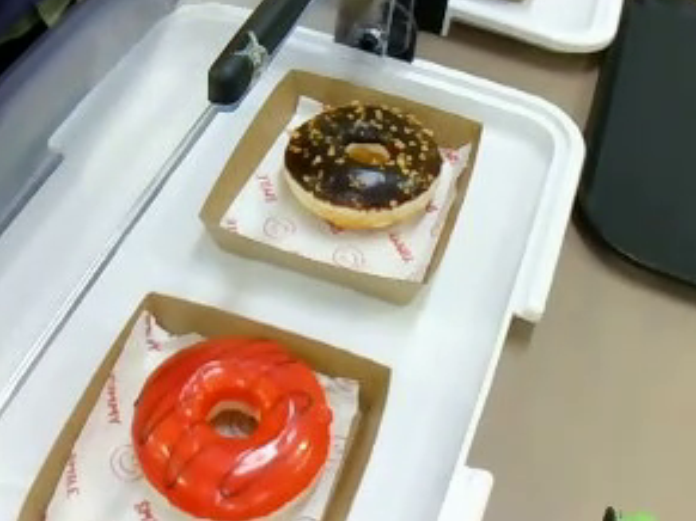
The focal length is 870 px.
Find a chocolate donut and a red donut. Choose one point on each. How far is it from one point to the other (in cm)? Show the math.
Chocolate donut: at (362, 163), depth ≈ 49.0 cm
Red donut: at (218, 476), depth ≈ 36.8 cm
Offset across the image ≈ 16.8 cm
Depth offset = 49.0 - 36.8 = 12.2 cm
Straight-line distance = sqrt(offset across the image^2 + depth offset^2) = sqrt(16.8^2 + 12.2^2) = 20.8 cm
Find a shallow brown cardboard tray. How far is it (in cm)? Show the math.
Position in the image: (453, 130)
Edges: (235, 149), (454, 218)
Size in the image = sqrt((454 - 235)^2 + (218 - 149)^2) = 230 px
Real size ≈ 13.7 cm
Depth = focal length * real size / size in the image = 870 * 13.7 / 230 = 51.8 cm
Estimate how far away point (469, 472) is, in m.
0.390
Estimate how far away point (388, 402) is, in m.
0.434
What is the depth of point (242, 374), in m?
0.394
